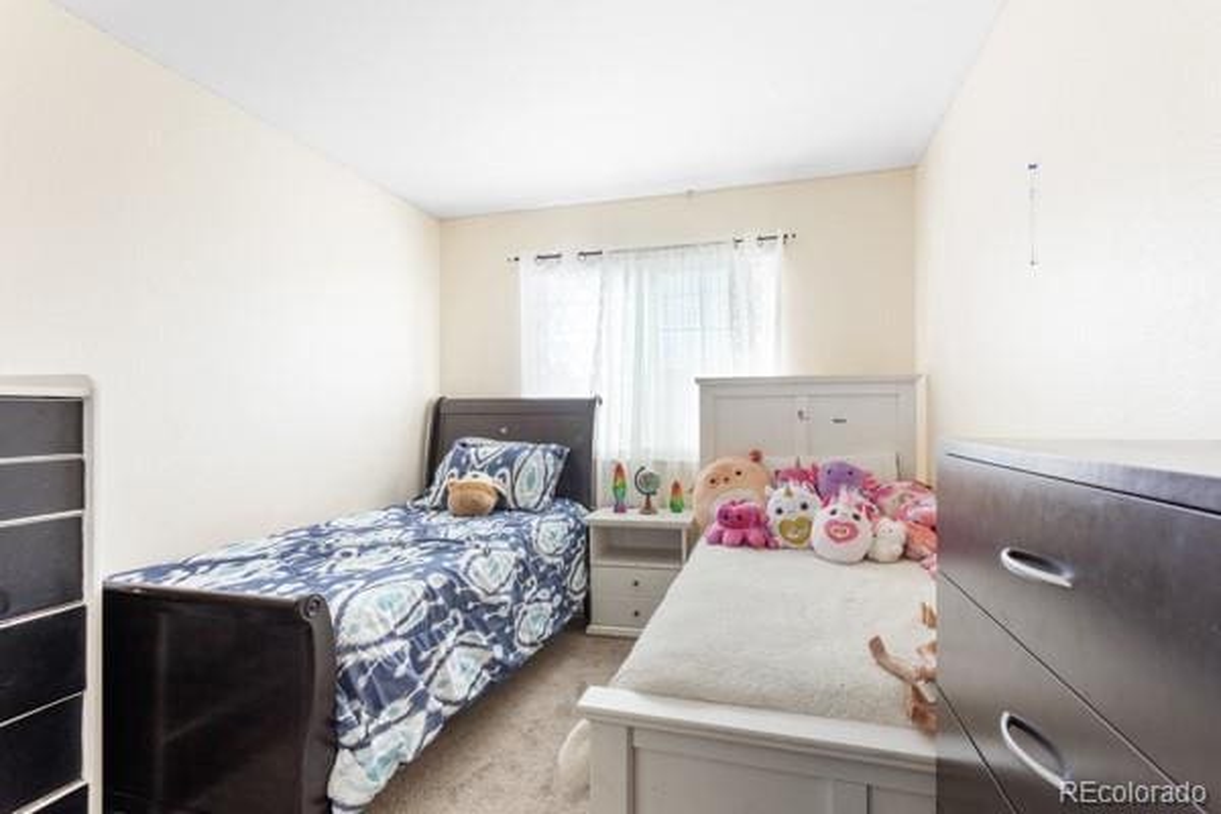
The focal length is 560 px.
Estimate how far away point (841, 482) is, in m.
2.479
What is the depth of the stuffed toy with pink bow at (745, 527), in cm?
227.0
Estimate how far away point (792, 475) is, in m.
2.566
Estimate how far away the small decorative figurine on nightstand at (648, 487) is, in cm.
303.9
